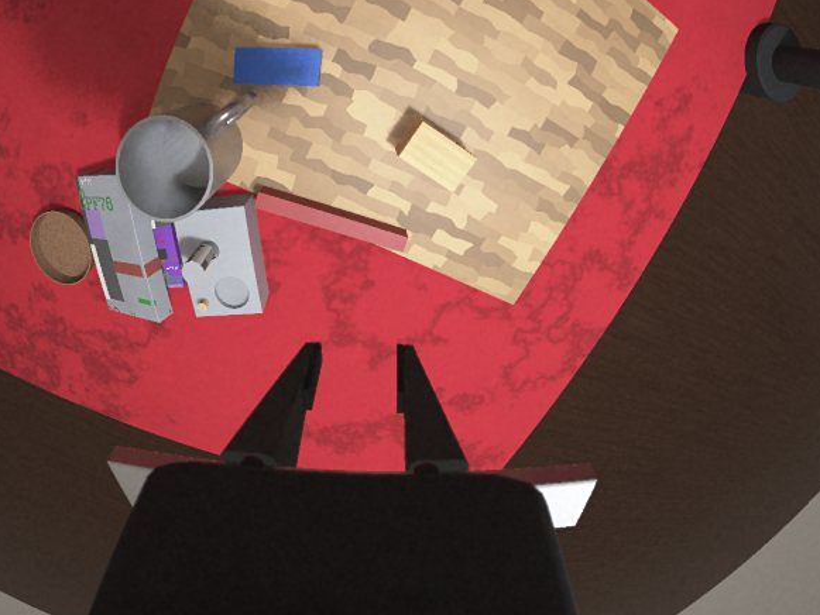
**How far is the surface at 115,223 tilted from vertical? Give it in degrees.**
Around 67 degrees.

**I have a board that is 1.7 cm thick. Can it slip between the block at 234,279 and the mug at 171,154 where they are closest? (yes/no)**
No.

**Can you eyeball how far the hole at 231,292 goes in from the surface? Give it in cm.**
Around 0.6 cm.

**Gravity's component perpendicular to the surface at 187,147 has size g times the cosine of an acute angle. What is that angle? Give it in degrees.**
Around 0 degrees.

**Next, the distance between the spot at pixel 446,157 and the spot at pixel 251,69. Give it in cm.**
Around 16.9 cm.

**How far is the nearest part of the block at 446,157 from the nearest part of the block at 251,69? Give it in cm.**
Around 8.2 cm.

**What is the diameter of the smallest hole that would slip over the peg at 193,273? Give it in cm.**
Around 1.9 cm.

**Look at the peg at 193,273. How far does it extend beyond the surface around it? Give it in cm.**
Around 4.3 cm.

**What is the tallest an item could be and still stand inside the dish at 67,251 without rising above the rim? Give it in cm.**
Around 1.4 cm.

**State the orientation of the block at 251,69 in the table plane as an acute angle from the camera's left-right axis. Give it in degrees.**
Around 7 degrees.

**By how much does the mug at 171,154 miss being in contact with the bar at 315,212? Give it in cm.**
Around 2.8 cm.

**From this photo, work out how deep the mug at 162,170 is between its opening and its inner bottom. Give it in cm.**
Around 8.2 cm.

